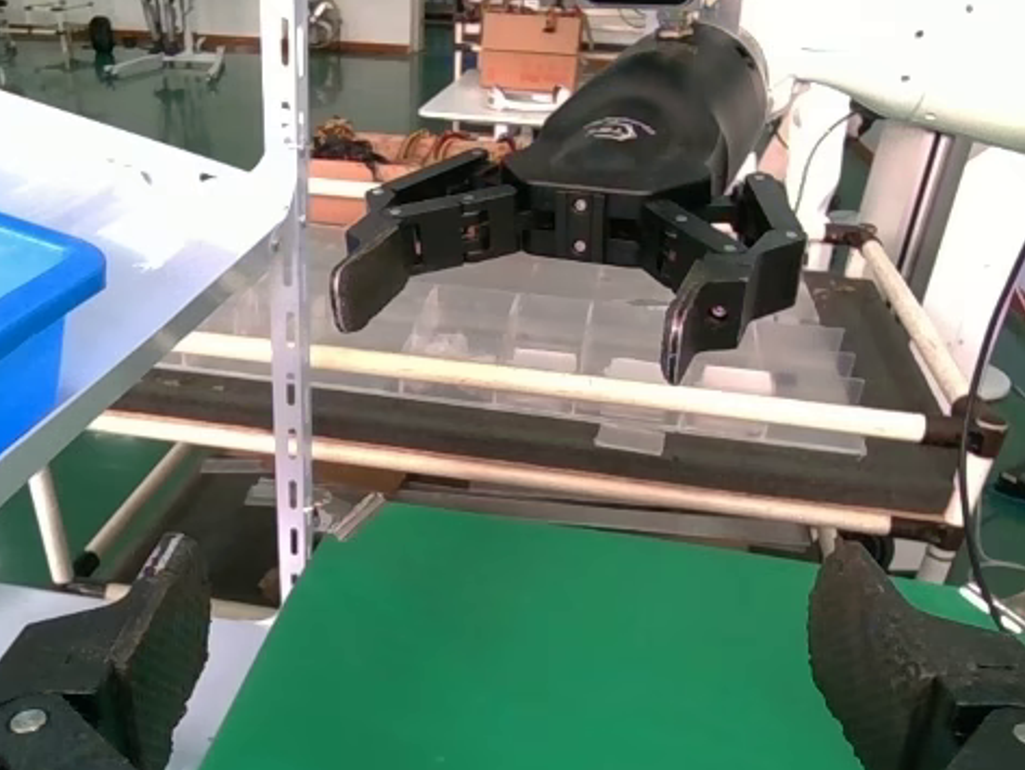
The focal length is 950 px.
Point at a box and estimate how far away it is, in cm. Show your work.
Pixel: (527, 40)
Edges: (482, 52), (579, 52)
Size in pixels = 579 - 482 = 97 px
Physical size: about 35.8 cm
Depth = focal length * physical size / size in pixels = 950 * 35.8 / 97 = 350.6 cm
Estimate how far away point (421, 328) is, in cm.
108.9
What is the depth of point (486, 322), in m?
1.119
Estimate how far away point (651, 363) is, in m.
1.051
